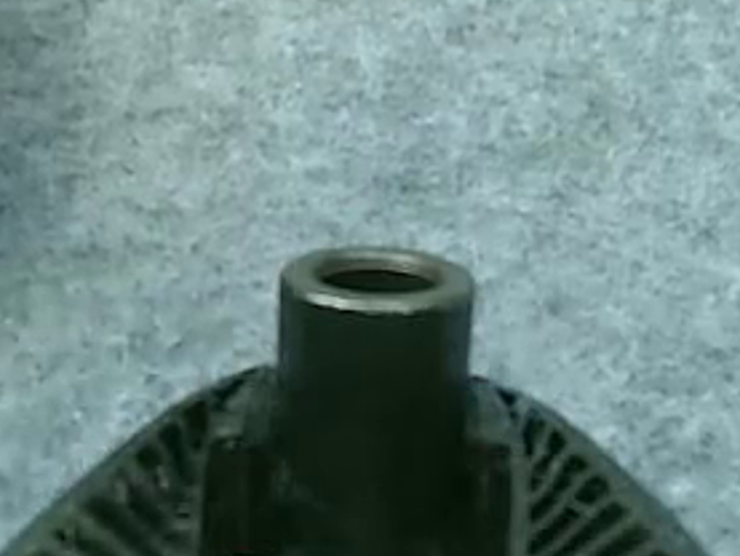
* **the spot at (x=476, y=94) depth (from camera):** 18.0 cm
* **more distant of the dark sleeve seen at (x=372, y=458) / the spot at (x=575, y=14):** the spot at (x=575, y=14)
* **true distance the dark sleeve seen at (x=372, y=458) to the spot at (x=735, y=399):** 7.4 cm
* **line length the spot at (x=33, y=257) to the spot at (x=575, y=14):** 8.9 cm
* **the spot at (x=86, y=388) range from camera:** 17.0 cm
